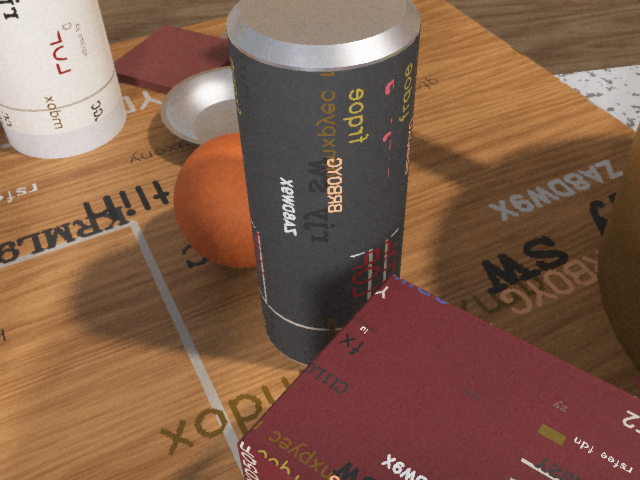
Which is further into the scene, the tile located at (x=171, y=58) or the spot at pixel (x=361, y=124)?
tile located at (x=171, y=58)
Which is further into the scene, the spot at pixel (x=580, y=398) or the spot at pixel (x=150, y=74)?
spot at pixel (x=150, y=74)
Which is further into the scene, the spot at pixel (x=445, y=308) or the spot at pixel (x=302, y=478)?
spot at pixel (x=445, y=308)
Which is further into the scene, the spot at pixel (x=178, y=181) or the spot at pixel (x=563, y=370)?
spot at pixel (x=178, y=181)
In this photo, does the can located at (x=323, y=154) lie less than 300 millimetres from the point the shot was taken from?
Yes.
